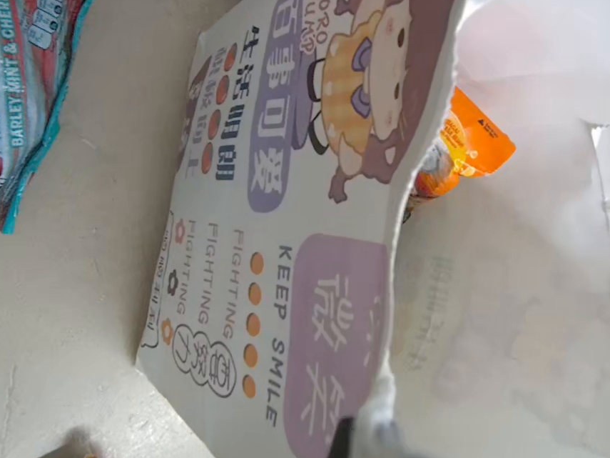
Would you say the spot at [114, 66] sits under 50 cm away from the camera? (yes/no)
Yes.
Compute the depth of the spot at [110, 418] in camera coordinates. Round it.
Roughly 33 cm.
I want to know how far the spot at [601, 1] is from the camera. Round it.
Roughly 15 cm.
What distance is the spot at [276, 355] from the camera at? Round it.
Roughly 14 cm.
Looking at this photo, what's the depth of the spot at [596, 133]? Round it.
Roughly 20 cm.
what is distance of the spot at [372, 143] to the camera
Round it.
Roughly 11 cm.
From this vantage point, how far off is the spot at [69, 127]? Round it.
Roughly 29 cm.
